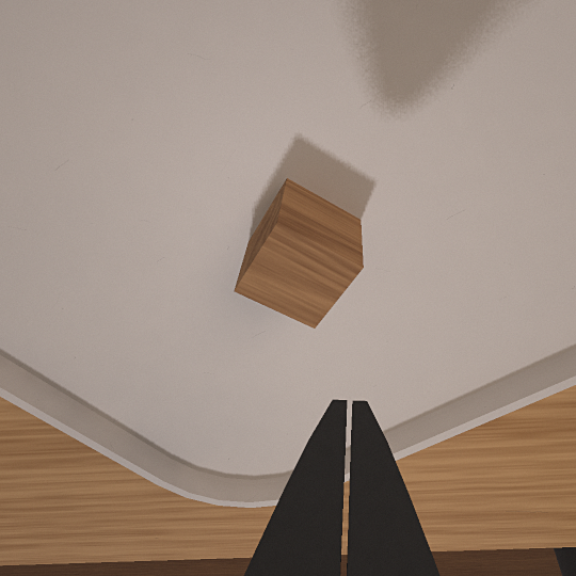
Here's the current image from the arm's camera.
Ignoring left-right and up-down, how far ahead of the fingers along the gripper's pointing direction is the block?
0.053 m.

Verify: TCP axis passes within 0.03 m of the block. Write 1 for yes and 0 for no.
1

How far from the tips of my gripper is the tray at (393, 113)?
0.090 m.

Could you estimate how far point (532, 508) is from the fingertips of the gripper?
0.235 m.

Along the direction of approach, how far does point (239, 516) lie ahead of the tips?
0.086 m.

How far is point (366, 121) in front of your fingers, counting only the gripper's forward direction?
0.081 m.

What's the horizontal offset of point (239, 516) from the tool tip in this view?
0.065 m to the left.

